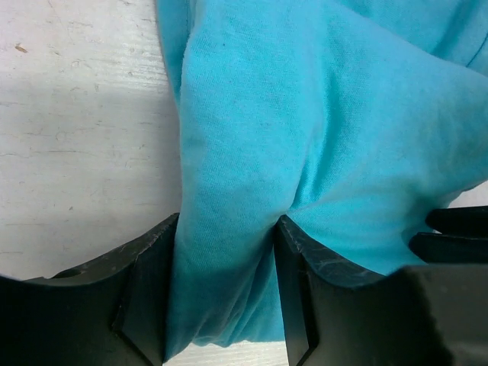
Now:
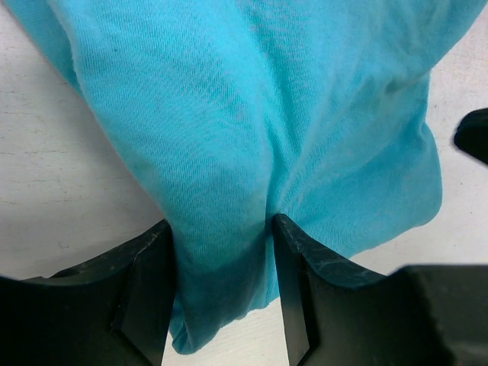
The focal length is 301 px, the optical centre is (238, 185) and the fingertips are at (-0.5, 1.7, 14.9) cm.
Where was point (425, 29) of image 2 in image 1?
[461, 157]
